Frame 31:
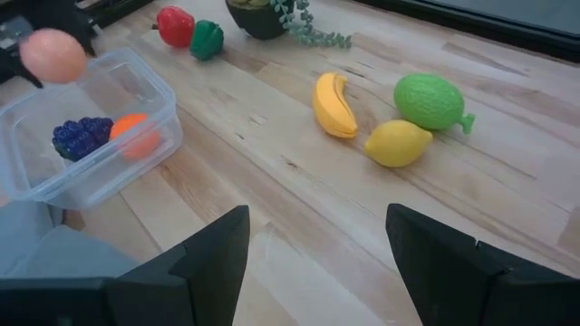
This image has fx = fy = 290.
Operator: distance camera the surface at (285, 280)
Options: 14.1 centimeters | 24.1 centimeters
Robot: 24.1 centimeters
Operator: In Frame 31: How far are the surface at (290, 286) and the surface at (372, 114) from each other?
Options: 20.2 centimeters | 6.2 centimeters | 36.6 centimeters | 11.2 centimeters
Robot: 20.2 centimeters
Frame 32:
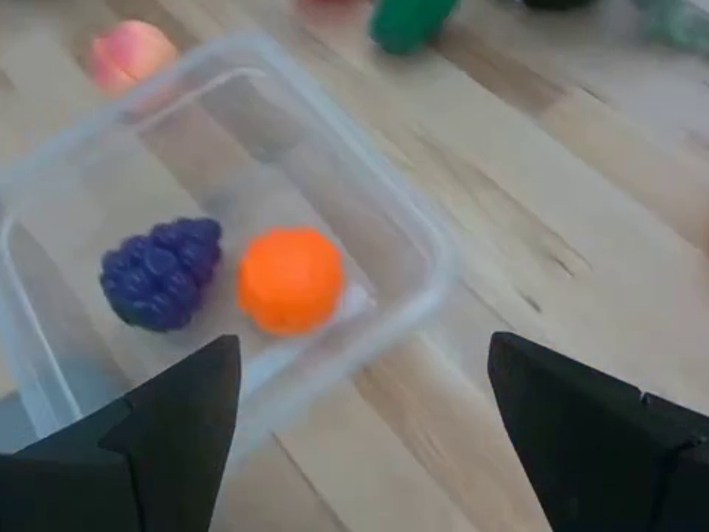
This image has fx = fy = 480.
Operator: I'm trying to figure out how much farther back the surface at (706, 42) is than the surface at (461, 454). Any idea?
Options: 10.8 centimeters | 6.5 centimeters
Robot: 6.5 centimeters
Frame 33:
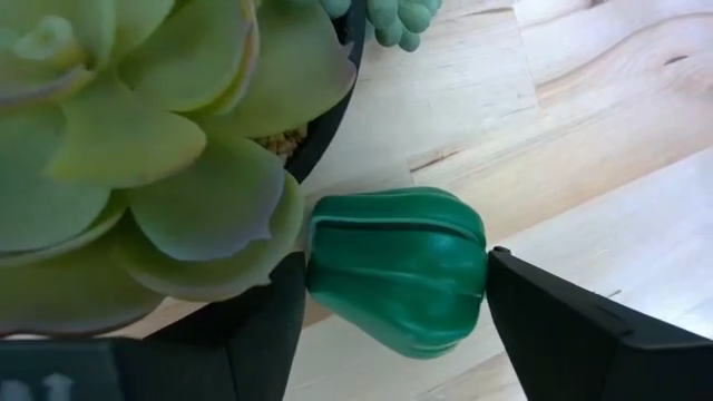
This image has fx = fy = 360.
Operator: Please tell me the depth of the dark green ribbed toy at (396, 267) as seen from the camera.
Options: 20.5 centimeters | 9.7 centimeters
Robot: 9.7 centimeters
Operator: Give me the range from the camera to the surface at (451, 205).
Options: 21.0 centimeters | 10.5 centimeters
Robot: 10.5 centimeters
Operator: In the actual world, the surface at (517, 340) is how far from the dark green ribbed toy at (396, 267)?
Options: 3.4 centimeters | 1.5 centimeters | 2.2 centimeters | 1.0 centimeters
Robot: 3.4 centimeters
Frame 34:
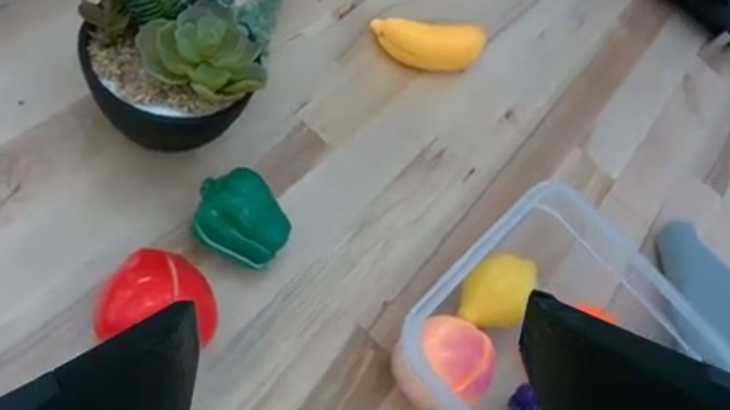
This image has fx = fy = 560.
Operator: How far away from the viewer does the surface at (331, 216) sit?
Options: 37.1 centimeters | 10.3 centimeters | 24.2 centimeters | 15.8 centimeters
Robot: 37.1 centimeters
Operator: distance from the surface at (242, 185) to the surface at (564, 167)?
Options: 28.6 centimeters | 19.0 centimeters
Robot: 28.6 centimeters
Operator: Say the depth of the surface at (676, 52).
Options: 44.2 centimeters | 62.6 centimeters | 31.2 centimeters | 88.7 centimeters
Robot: 62.6 centimeters
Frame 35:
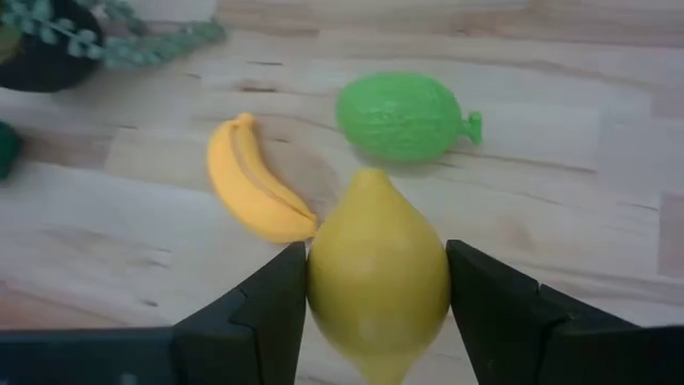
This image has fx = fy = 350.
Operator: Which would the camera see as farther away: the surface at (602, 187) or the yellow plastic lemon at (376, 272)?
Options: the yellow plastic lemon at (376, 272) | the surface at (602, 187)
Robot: the surface at (602, 187)
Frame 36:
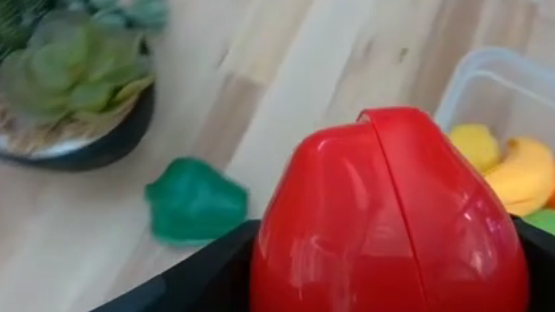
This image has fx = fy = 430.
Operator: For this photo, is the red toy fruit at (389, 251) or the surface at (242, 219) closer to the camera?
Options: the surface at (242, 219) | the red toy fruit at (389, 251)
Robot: the red toy fruit at (389, 251)
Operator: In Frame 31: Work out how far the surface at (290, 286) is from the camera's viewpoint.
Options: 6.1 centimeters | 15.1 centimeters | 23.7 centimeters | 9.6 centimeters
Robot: 23.7 centimeters
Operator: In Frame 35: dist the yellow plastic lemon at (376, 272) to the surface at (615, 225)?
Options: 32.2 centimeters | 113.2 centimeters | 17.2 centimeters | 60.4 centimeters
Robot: 17.2 centimeters
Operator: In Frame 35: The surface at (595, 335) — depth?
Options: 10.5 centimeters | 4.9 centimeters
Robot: 4.9 centimeters
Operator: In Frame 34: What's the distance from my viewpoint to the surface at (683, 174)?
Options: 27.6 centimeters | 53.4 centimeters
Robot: 53.4 centimeters
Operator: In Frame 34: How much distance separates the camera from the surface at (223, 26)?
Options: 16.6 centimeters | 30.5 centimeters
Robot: 30.5 centimeters
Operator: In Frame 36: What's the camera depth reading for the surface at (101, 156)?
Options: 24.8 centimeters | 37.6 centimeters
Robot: 24.8 centimeters
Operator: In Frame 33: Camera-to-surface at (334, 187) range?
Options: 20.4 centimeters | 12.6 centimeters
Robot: 12.6 centimeters
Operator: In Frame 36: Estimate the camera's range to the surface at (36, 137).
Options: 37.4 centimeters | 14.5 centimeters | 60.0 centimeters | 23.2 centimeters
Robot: 23.2 centimeters
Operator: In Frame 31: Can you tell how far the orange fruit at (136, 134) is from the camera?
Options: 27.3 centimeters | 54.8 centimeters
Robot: 27.3 centimeters
